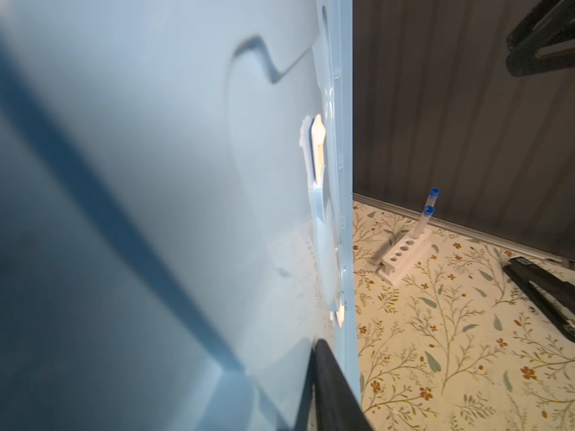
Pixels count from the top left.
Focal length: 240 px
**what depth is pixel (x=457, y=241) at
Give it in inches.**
About 23.3 inches from the camera.

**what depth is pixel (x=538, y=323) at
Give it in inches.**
About 17.3 inches from the camera.

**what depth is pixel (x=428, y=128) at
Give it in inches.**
About 23.6 inches from the camera.

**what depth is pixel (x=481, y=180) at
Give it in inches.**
About 23.2 inches from the camera.

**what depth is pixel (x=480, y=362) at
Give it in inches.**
About 16.1 inches from the camera.

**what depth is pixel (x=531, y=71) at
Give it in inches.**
About 6.5 inches from the camera.

